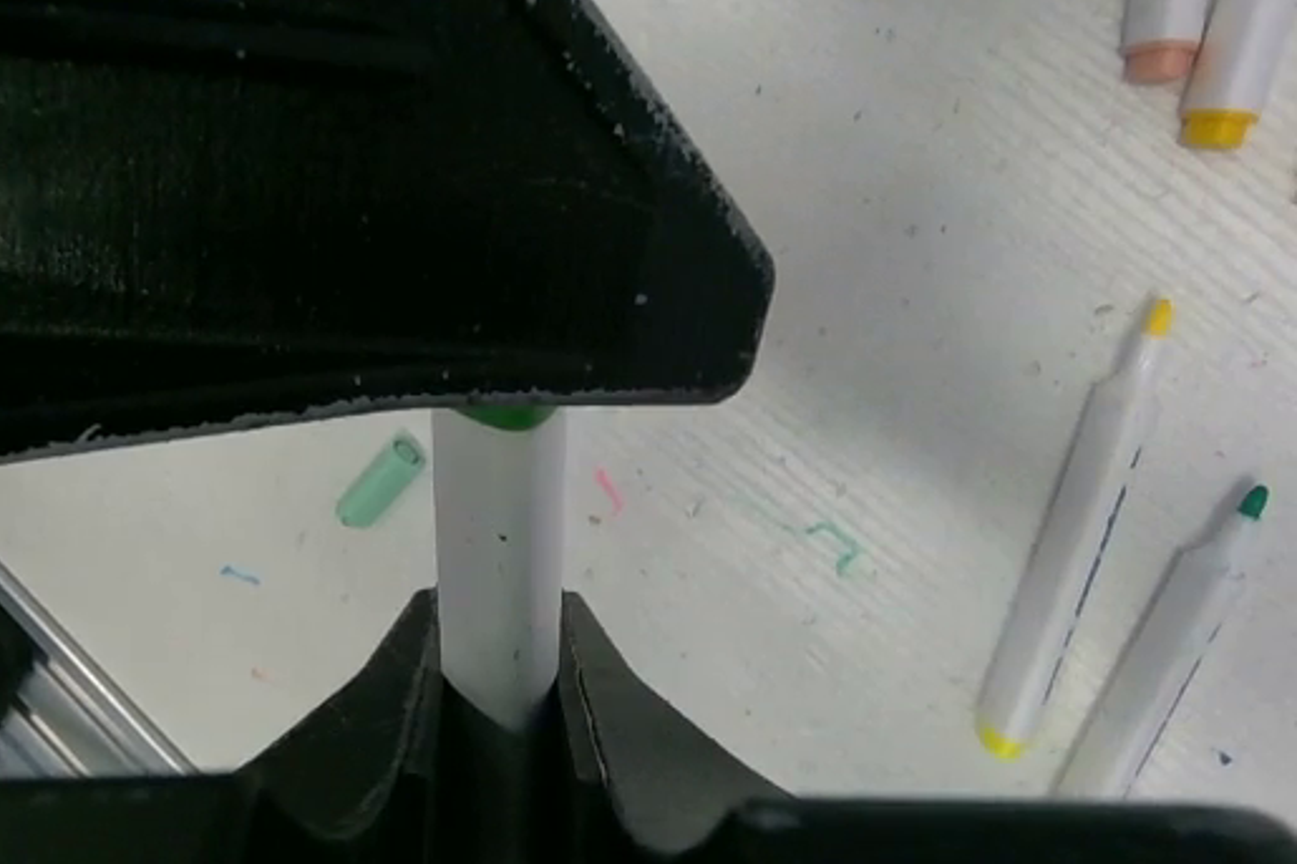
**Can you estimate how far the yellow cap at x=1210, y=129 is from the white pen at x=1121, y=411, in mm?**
They're about 59 mm apart.

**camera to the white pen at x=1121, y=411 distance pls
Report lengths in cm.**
Approximately 21.3 cm.

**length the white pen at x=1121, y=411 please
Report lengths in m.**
Maybe 0.111 m.

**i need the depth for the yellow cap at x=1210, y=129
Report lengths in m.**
The yellow cap at x=1210, y=129 sits about 0.195 m away.

